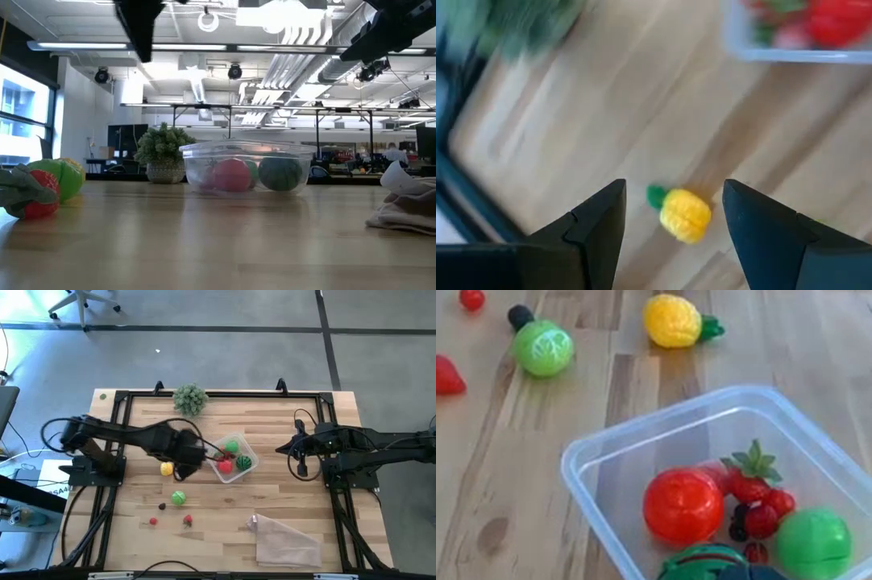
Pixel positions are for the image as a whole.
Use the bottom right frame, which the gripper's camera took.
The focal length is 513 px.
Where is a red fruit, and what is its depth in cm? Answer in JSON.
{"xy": [681, 508], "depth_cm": 35.0}
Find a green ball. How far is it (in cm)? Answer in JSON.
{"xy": [817, 542], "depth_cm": 33.9}
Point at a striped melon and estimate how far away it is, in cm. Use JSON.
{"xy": [692, 575], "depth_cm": 29.3}
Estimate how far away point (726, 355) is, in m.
0.560
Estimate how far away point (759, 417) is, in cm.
43.5
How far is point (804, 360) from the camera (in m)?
0.571
